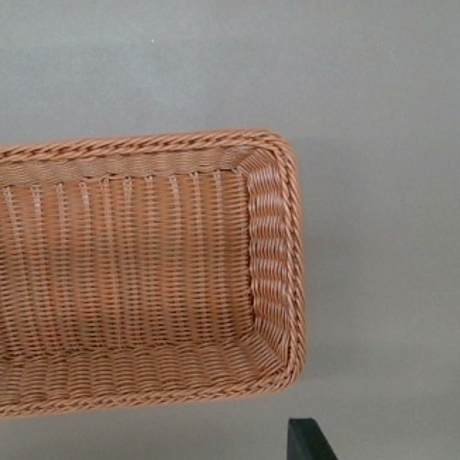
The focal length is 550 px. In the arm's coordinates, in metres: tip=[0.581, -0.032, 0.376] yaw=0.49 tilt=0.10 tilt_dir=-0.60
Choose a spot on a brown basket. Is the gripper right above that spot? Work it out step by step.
Brown basket: at (93, 274)
Going straight down, the gripper lands at: (133, 221)
Gap right in the image ≈ -0.041 m
Gap up in the image ≈ -0.051 m
Image right, in the arm's axes = (cos(yaw), sin(yaw)) = (cos(0.49), sin(0.49)) = (0.882, 0.471)
Image up, in the arm's axes = (-sin(yaw), cos(yaw)) = (-0.471, 0.882)
Move = gap right * image right + gap up * image up = -0.041 * (0.882, 0.471) + (-0.051) * (-0.471, 0.882) = (-0.012, -0.064) m
New position = tip + move = (0.581, -0.032) + (-0.012, -0.064) = (0.569, -0.096) m
Length of the move = sqrt((-0.012)^2 + (-0.064)^2) = 0.065 m
Lined up (within 0.02 m)? 0.065 >= 0.02, so no
